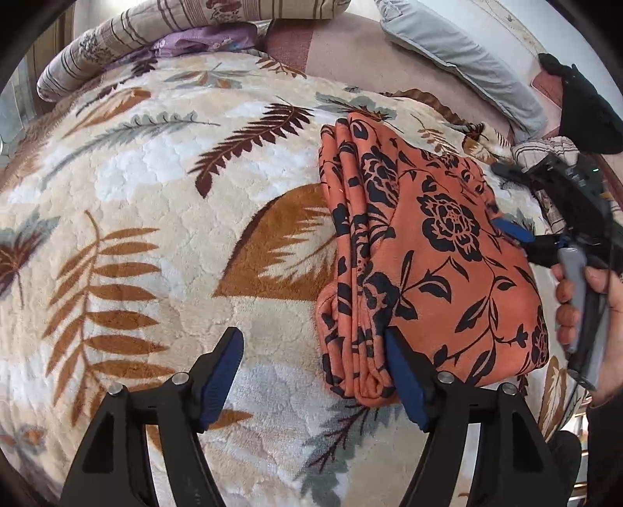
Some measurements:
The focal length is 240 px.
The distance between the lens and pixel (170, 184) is 168 mm.
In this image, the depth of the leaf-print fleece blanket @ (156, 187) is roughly 163 mm.
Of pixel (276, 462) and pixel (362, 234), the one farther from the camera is pixel (362, 234).
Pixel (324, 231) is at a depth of 183 mm.
